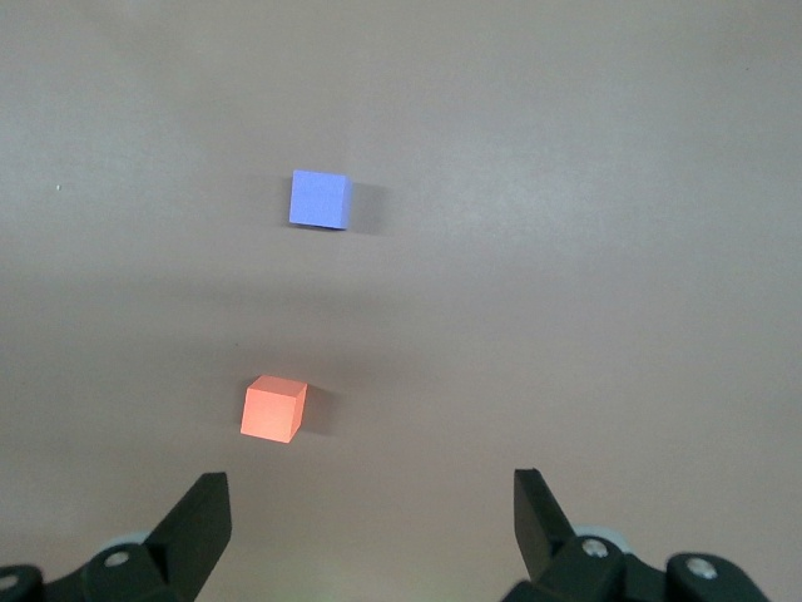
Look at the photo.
<question>How should the TCP move, along its own three axes, to reach the blue block at (x=321, y=195)? In m, please. Answer in a sentence.</question>
<answer>Getting the fingertips onto the blue block at (x=321, y=195) requires moving 0.080 m left, 0.137 m up and 0.411 m forward.</answer>
